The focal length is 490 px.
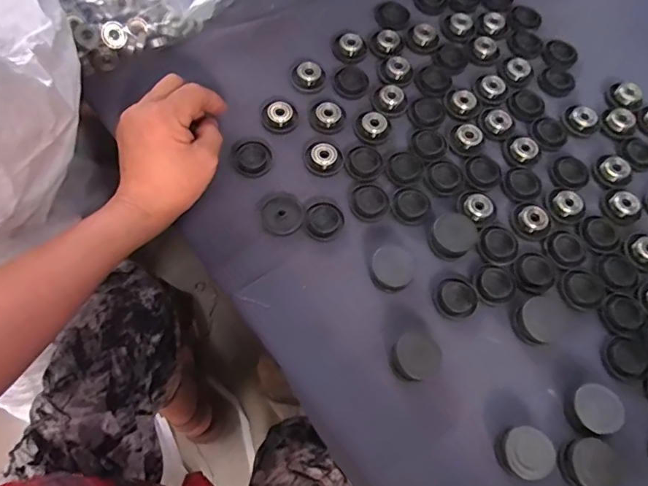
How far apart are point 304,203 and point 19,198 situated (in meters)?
0.221

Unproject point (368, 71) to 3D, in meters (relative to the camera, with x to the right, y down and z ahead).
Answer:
(0.041, -0.161, 0.466)

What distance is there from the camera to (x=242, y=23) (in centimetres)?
47.1

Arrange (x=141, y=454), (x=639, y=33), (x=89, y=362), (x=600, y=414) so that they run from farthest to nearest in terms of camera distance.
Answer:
(x=639, y=33), (x=141, y=454), (x=89, y=362), (x=600, y=414)

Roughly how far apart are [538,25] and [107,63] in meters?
0.425

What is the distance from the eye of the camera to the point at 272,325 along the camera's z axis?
366mm

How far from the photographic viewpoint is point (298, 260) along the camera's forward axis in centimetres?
38.3

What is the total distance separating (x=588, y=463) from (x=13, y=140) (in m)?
0.444

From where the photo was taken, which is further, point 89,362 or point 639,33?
point 639,33

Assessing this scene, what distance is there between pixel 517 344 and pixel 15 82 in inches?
15.67

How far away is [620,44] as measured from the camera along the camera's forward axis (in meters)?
0.525

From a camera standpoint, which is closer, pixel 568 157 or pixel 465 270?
pixel 465 270

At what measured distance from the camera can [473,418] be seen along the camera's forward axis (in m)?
0.359

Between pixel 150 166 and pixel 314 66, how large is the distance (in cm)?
18.4

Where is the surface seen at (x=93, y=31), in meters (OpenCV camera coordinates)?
(-0.199, -0.184, 0.408)

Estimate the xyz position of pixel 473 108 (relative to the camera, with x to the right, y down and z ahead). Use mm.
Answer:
(135, -122, 458)

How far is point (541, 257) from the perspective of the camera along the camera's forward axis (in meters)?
0.408

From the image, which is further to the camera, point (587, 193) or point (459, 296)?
point (587, 193)

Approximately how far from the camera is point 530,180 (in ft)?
1.429

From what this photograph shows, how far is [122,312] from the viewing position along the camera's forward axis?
39.8 cm

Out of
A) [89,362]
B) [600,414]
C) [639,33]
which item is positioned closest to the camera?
[600,414]

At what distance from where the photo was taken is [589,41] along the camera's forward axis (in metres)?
0.518

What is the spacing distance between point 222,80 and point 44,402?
32.1cm
